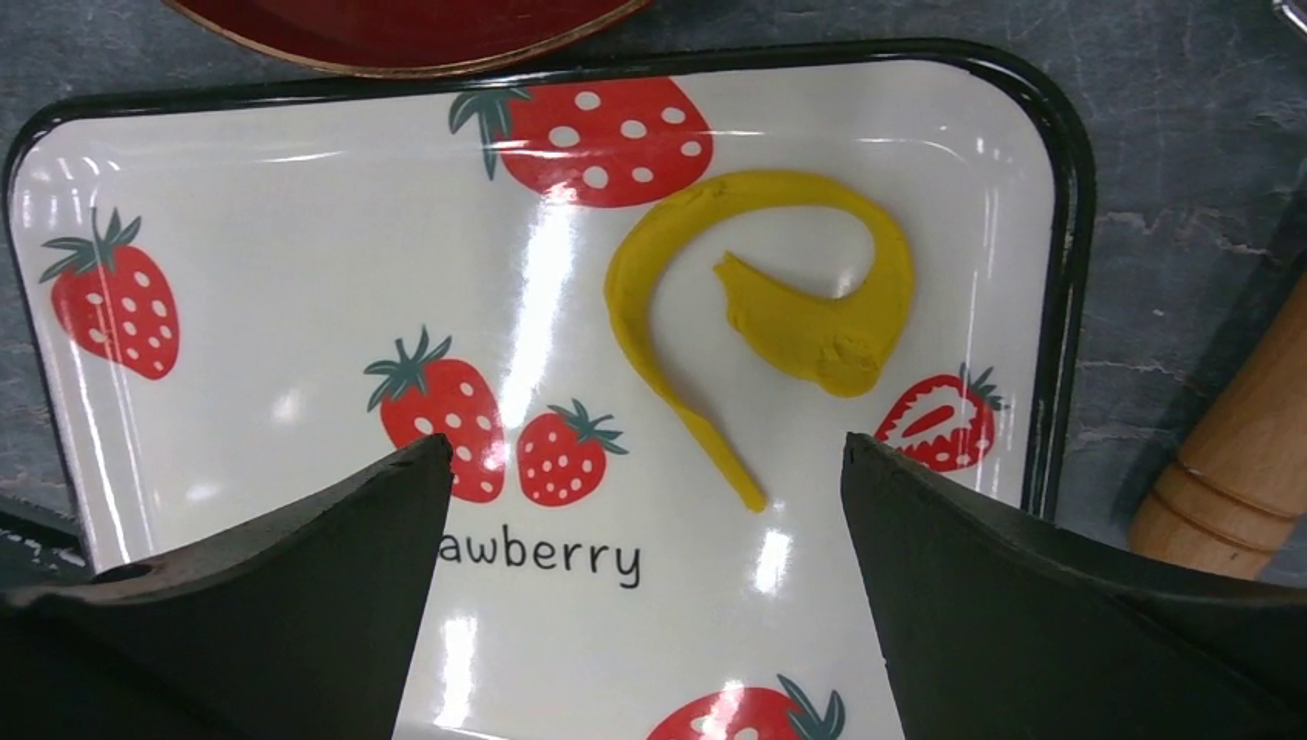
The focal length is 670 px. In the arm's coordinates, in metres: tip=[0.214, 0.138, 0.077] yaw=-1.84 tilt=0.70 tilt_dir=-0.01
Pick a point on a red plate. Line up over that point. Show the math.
Red plate: pixel (352, 37)
Spot straight below the gripper: (692, 383)
Gap right in the picture: about -0.108 m
Gap up in the picture: about 0.108 m
Picture right, in the arm's axes = (cos(yaw), sin(yaw)) = (cos(-1.84), sin(-1.84)) = (-0.266, -0.964)
Picture up, in the arm's axes = (-sin(yaw), cos(yaw)) = (0.964, -0.266)
Move = gap right * picture right + gap up * picture up = -0.108 * (-0.266, -0.964) + 0.108 * (0.964, -0.266) = (0.133, 0.075) m
Goal = tip + move = (0.214, 0.138) + (0.133, 0.075) = (0.347, 0.213) m
Length of the move = sqrt(0.133^2 + 0.075^2) = 0.153 m
Lined up already (within 0.02 m)? 0.153 >= 0.02, so no
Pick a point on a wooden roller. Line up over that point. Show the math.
Wooden roller: pixel (1223, 507)
Spot straight below the gripper: (692, 383)
Gap right in the picture: about 0.141 m
Gap up in the picture: about -0.021 m
Picture right, in the arm's axes = (cos(yaw), sin(yaw)) = (cos(-1.84), sin(-1.84)) = (-0.266, -0.964)
Picture up, in the arm's axes = (-sin(yaw), cos(yaw)) = (0.964, -0.266)
Move = gap right * picture right + gap up * picture up = 0.141 * (-0.266, -0.964) + (-0.021) * (0.964, -0.266) = (-0.058, -0.130) m
Goal = tip + move = (0.214, 0.138) + (-0.058, -0.130) = (0.156, 0.008) m
Length of the move = sqrt((-0.058)^2 + (-0.130)^2) = 0.142 m
Lined up already (within 0.02 m)? 0.142 >= 0.02, so no
